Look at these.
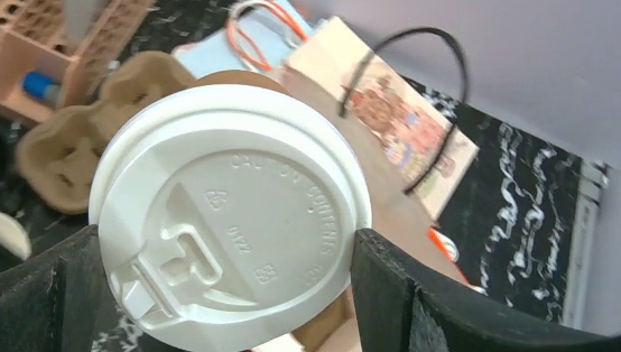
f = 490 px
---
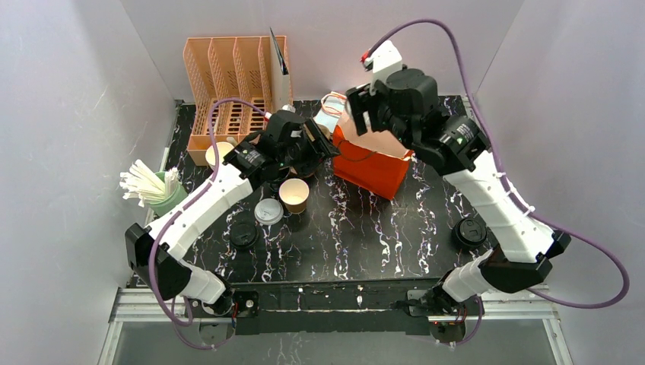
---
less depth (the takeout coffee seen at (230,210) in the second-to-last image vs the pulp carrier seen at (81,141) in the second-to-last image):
the takeout coffee
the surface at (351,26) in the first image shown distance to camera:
69.6 cm
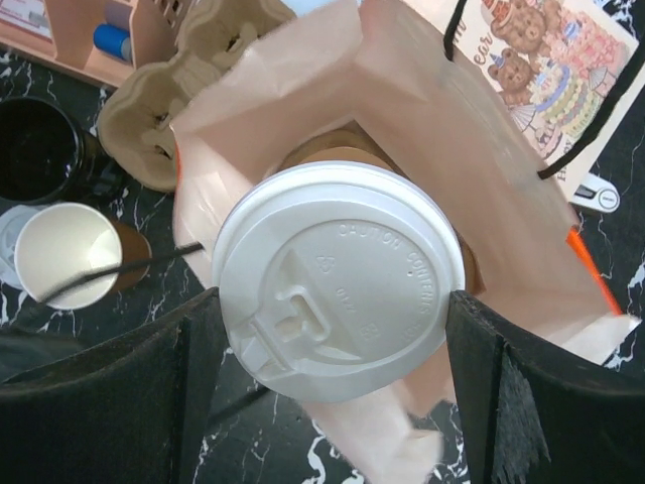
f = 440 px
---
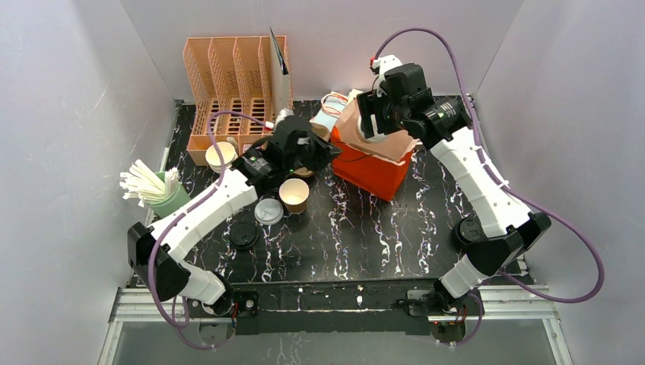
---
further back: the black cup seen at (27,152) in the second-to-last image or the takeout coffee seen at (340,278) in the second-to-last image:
the black cup
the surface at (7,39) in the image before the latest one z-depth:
45.5 cm
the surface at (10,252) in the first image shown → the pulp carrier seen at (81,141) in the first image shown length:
35.4 cm
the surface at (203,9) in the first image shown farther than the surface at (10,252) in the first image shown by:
45.8 cm
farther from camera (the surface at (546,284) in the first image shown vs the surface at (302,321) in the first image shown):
the surface at (546,284) in the first image shown
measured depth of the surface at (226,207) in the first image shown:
13.8 cm
